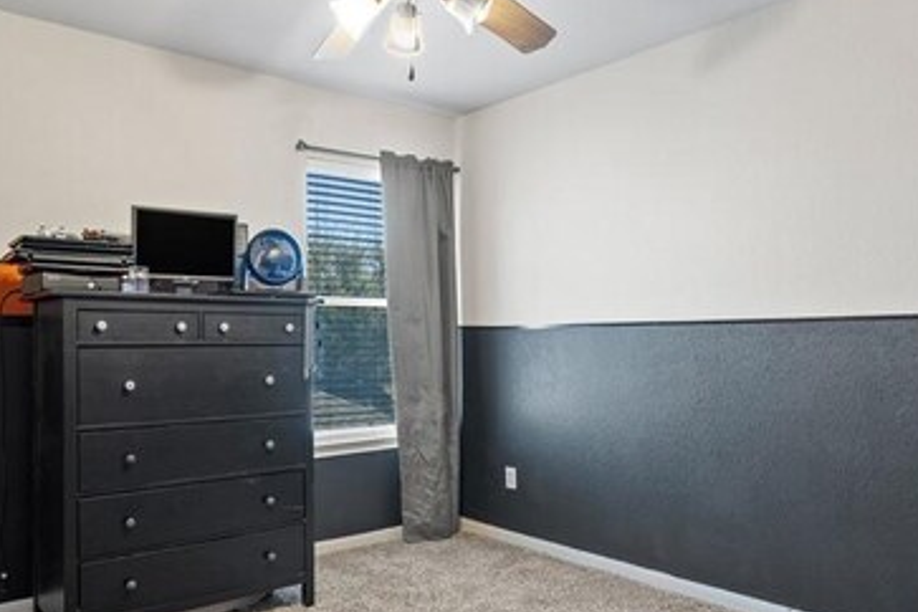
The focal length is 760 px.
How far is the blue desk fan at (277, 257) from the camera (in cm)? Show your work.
Edge pixels: (243, 257), (303, 257)
Actual size ~ 26.2 cm
Size in the image = 303 - 243 = 60 px
Distance = focal length * actual size / size in the image = 760 * 26.2 / 60 = 331.9 cm
